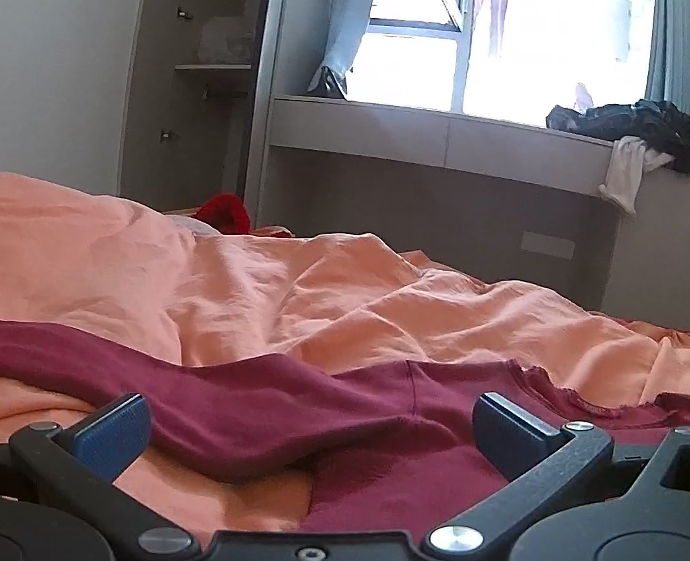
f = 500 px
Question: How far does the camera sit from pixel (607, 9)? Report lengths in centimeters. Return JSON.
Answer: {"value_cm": 221.6}

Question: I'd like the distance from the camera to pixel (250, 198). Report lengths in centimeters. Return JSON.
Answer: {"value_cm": 190.4}

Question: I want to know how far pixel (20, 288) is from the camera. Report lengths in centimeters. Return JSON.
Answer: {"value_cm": 46.5}

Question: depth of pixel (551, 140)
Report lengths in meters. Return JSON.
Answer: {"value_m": 1.669}

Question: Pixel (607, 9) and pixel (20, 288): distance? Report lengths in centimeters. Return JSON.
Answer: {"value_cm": 297.0}

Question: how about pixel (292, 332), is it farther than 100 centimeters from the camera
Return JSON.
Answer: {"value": false}

